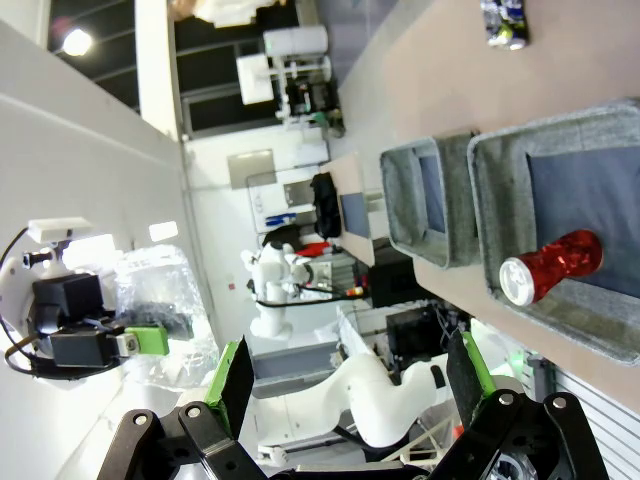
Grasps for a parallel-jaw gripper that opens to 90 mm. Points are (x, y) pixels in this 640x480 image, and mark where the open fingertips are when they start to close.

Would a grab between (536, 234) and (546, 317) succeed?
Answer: Yes

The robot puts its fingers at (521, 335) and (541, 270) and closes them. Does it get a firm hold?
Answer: No

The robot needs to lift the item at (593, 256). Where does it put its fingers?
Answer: [[524, 308], [542, 236]]

